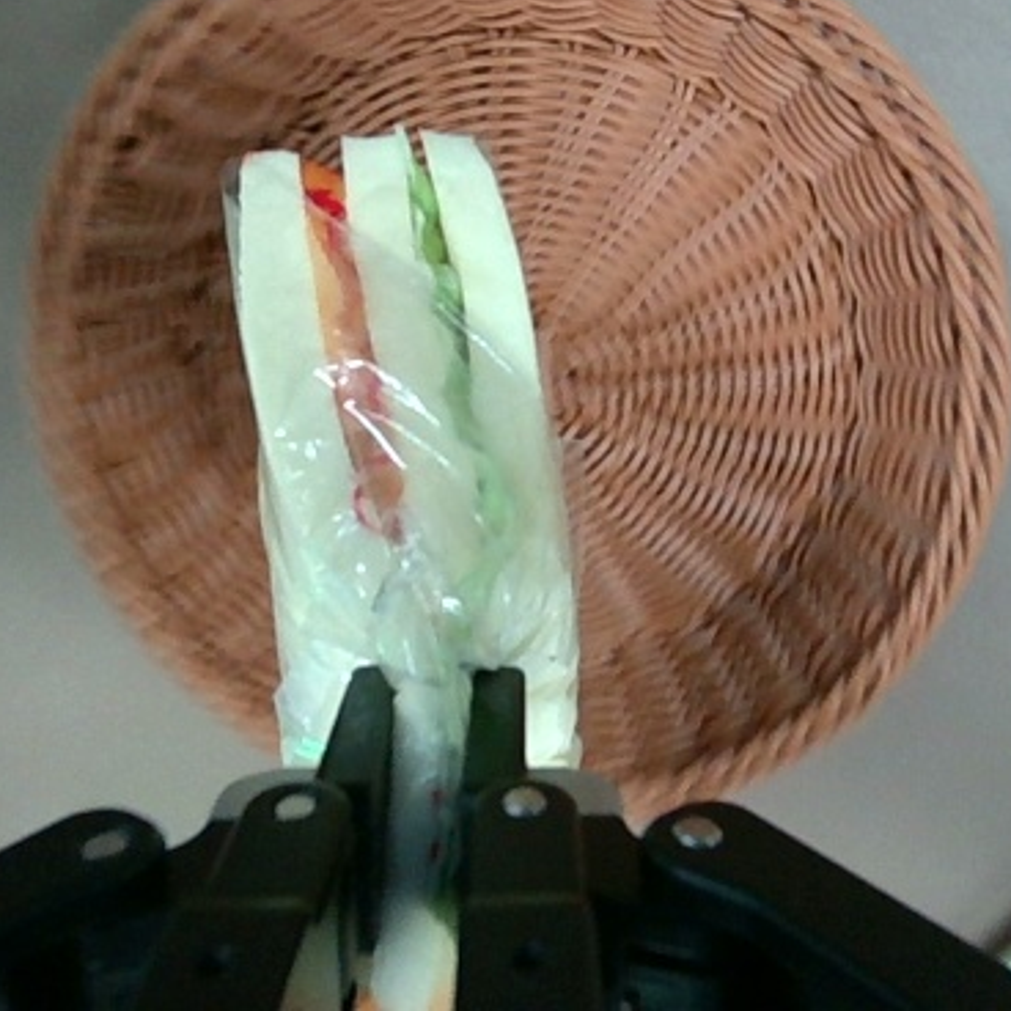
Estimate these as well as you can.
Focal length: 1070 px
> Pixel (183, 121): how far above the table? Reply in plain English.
Its height is 1.6 in.
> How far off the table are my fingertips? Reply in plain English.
The drop is 8.1 in.
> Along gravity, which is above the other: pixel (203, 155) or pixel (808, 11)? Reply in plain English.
It's pixel (808, 11).
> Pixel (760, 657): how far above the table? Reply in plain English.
It's 1.2 in up.
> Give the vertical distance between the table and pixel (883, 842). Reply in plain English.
It's 0.0 in up.
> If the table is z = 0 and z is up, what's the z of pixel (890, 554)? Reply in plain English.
It's 1.6 in up.
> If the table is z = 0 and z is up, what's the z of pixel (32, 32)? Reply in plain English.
It's 0.0 in up.
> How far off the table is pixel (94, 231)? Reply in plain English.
It's 2.0 in up.
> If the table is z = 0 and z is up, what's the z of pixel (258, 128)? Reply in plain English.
It's 0.7 in up.
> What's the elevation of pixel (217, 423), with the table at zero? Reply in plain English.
It's 0.6 in up.
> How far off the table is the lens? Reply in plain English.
The camera is at 13.5 in.
